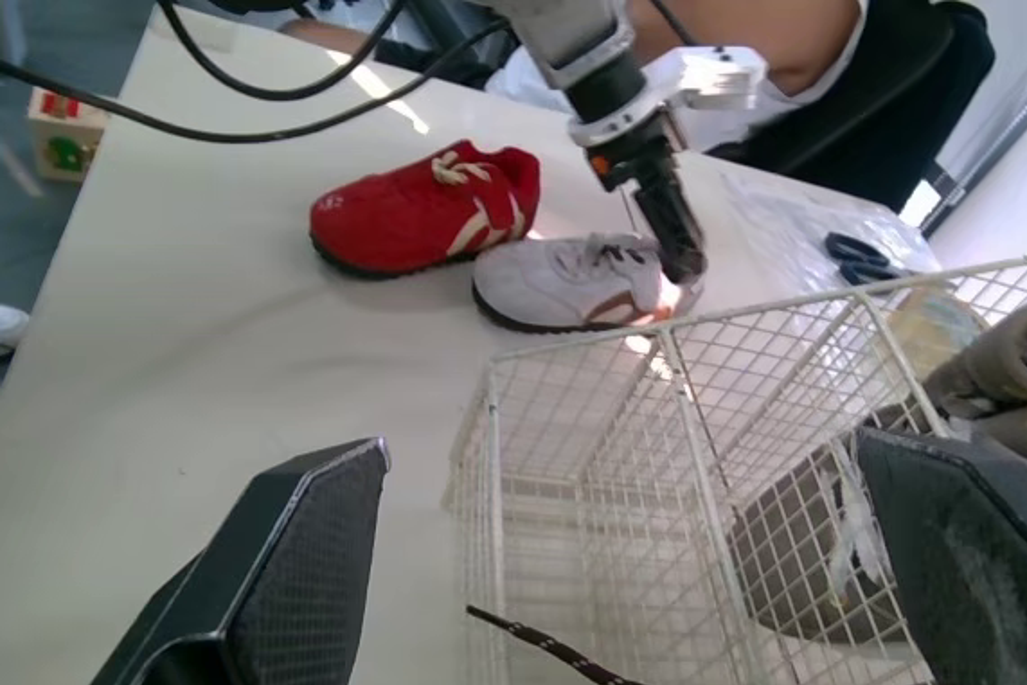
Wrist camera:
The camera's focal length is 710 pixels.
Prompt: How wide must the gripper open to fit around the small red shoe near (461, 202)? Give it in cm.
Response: The small red shoe near (461, 202): about 6.9 cm.

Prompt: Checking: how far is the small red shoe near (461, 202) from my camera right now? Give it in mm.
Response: About 451 mm.

